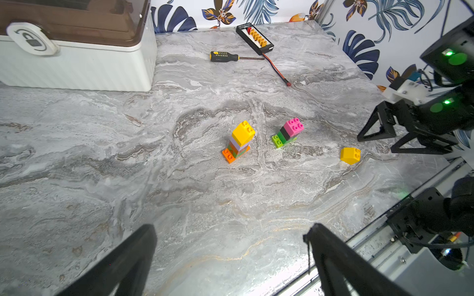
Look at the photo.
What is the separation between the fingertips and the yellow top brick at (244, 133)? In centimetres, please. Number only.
23.4
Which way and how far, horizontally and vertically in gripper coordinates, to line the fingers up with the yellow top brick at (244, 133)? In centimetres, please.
right: 2.1, down: 4.5
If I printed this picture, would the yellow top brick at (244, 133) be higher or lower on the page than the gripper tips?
higher
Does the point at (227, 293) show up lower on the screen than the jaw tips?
yes
